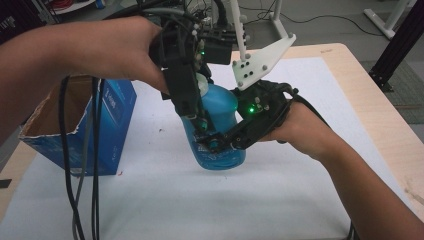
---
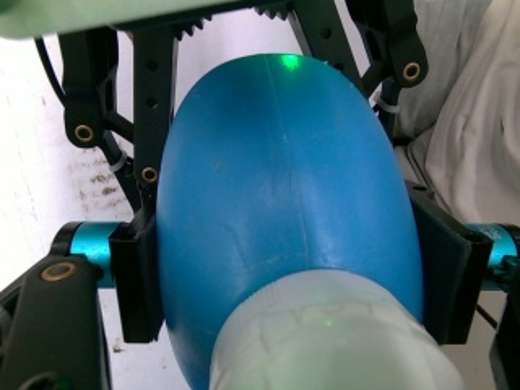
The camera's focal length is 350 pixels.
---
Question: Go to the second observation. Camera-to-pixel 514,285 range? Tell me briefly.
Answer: About 2.8 inches.

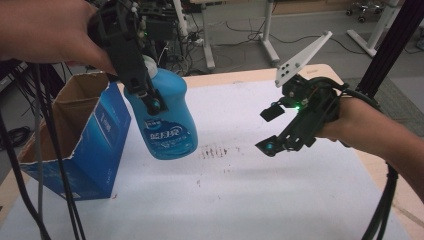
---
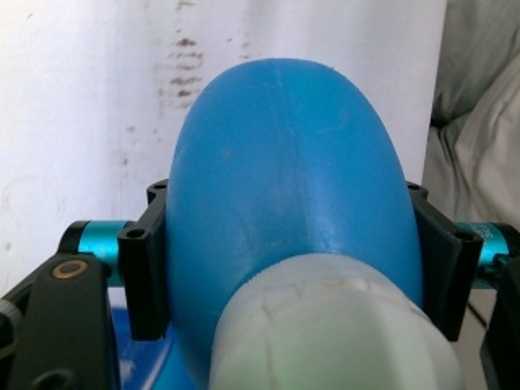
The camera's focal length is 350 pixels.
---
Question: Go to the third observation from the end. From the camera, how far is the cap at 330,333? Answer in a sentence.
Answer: I'd estimate 2.1 inches.

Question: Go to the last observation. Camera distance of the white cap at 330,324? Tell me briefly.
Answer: Estimated at 2.1 inches.

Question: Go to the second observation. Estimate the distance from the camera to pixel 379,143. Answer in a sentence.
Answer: The camera is 3.3 inches from pixel 379,143.

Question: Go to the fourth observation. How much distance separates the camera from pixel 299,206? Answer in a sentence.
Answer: That's 3.0 inches.

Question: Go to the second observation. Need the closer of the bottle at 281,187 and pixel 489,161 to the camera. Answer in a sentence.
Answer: That would be the bottle at 281,187.

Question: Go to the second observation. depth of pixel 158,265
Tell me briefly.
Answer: Close to 3.2 inches.

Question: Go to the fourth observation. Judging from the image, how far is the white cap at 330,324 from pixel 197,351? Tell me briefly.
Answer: Around 1.6 inches.

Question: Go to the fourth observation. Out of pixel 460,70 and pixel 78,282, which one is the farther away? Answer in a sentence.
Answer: Pixel 460,70 is the more distant one.

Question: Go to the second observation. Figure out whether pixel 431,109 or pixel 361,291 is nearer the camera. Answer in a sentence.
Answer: It's pixel 361,291.

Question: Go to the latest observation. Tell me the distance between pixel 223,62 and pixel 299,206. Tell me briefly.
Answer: Close to 11.2 inches.

